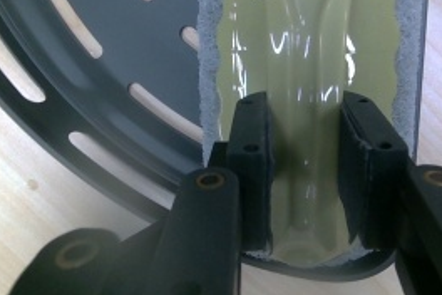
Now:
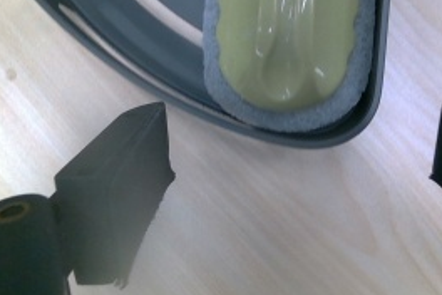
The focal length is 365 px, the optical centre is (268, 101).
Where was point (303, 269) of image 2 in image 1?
out of view
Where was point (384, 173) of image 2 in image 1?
hidden
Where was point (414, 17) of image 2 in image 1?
[441, 108]
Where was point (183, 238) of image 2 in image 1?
out of view
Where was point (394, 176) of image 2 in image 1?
hidden
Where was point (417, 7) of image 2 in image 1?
out of view
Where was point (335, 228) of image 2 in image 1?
out of view
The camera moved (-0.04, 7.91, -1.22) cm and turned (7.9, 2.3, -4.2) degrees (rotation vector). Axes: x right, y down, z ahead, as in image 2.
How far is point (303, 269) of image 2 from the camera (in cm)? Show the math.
Same point in image 1: out of view, so can't triangulate
Depth ≈ 19.8 cm
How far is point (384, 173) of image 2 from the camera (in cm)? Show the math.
Same point in image 1: hidden, so can't triangulate
Depth ≈ 19.5 cm
